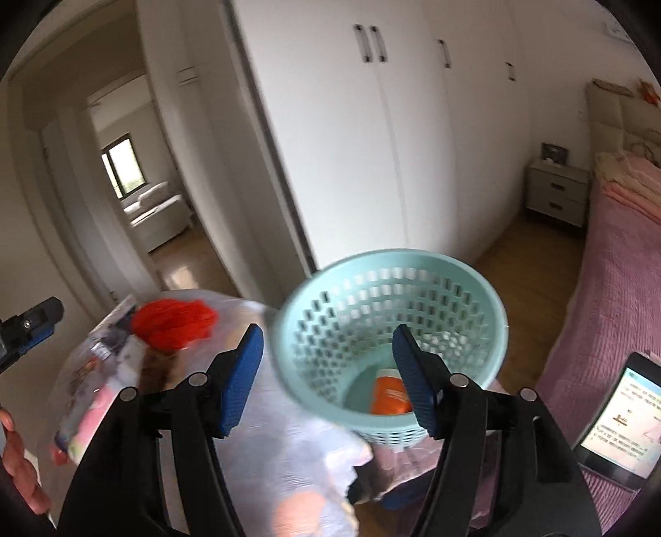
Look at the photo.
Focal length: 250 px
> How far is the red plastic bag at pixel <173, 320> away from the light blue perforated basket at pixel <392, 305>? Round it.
approximately 13 in
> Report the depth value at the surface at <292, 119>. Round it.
approximately 19 in
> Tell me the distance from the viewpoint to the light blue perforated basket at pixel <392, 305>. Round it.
approximately 16 in
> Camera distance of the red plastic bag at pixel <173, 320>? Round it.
approximately 10 in
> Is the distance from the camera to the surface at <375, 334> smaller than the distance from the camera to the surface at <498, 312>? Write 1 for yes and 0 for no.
0
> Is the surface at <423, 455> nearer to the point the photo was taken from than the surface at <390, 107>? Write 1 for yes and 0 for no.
1
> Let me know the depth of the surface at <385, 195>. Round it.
approximately 28 in
